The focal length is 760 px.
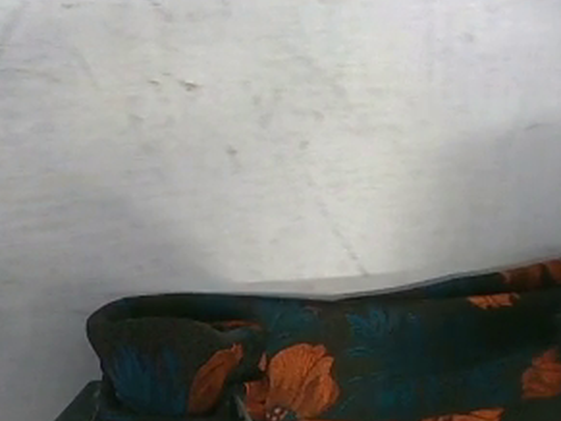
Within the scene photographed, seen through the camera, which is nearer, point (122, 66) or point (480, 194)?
point (122, 66)

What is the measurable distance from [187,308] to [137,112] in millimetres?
42

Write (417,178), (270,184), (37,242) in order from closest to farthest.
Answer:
(37,242), (270,184), (417,178)

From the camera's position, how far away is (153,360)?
0.11 metres

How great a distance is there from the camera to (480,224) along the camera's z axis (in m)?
0.21

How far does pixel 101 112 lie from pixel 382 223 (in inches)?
3.00

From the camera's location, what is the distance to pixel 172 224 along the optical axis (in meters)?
0.16

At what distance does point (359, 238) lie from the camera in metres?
0.19

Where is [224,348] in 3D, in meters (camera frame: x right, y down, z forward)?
(-0.009, 0.022, 0.118)

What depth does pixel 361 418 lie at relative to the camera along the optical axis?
0.19 metres

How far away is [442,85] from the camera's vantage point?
0.20 metres

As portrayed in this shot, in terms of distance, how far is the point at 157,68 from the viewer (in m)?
0.16

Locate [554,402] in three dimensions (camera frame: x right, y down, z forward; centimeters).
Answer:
(7.7, 5.4, 21.8)

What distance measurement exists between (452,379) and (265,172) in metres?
0.07

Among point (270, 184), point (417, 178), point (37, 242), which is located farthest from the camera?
point (417, 178)

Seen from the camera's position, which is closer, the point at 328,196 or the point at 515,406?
the point at 328,196

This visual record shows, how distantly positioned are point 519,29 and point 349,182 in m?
0.06

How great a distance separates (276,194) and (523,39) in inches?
3.13

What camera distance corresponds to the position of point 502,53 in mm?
204

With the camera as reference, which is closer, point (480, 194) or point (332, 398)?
point (332, 398)

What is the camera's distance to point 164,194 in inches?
6.36

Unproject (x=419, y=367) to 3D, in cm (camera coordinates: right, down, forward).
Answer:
(3.5, 4.0, 19.3)

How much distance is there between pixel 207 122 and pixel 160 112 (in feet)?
0.04
